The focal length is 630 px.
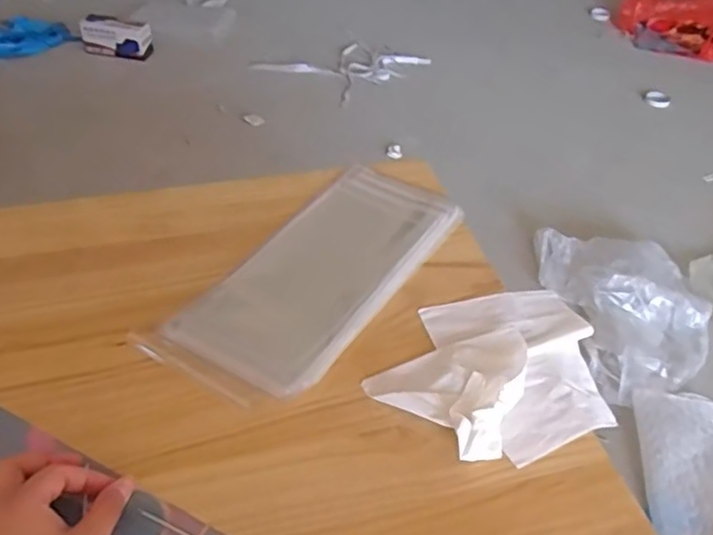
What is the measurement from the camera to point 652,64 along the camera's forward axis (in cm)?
216.0

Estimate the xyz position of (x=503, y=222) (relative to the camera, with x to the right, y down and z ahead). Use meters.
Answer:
(0.373, -0.114, 1.596)

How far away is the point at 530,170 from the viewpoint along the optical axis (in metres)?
1.832

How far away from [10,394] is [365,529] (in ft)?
1.076

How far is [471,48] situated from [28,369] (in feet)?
6.625

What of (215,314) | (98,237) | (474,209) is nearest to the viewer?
(215,314)

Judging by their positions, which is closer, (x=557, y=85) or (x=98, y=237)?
(x=98, y=237)

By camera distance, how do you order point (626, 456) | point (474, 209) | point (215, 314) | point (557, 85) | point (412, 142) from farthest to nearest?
point (557, 85), point (412, 142), point (474, 209), point (626, 456), point (215, 314)

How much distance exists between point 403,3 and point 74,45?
3.946 ft

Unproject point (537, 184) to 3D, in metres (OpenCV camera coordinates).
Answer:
(0.516, -0.236, 1.779)

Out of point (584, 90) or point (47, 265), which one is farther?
point (584, 90)

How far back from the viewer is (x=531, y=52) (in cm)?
227.0

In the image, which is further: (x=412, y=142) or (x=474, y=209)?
(x=412, y=142)

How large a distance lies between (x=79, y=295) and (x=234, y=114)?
1.270 metres

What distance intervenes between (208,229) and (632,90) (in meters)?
1.782

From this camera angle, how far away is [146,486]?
495 millimetres

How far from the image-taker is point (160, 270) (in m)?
0.659

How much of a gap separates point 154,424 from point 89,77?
67.09 inches

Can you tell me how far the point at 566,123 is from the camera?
6.471 feet

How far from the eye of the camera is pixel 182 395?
1.827 ft

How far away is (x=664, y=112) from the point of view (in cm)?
192.6

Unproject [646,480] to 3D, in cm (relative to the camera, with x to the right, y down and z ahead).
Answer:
(48.9, 36.1, 105.3)

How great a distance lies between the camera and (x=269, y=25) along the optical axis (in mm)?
2319
